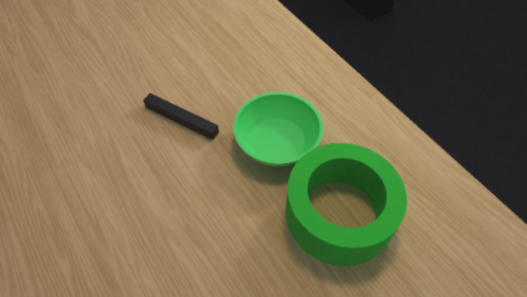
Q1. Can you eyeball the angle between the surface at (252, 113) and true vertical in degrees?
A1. Around 32°

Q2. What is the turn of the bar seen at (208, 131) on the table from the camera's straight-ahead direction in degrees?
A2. Around 60°

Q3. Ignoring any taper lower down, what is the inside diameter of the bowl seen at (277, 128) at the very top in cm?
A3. Around 9.3 centimeters

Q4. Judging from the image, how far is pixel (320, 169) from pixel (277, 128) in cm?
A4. Around 9.3 centimeters

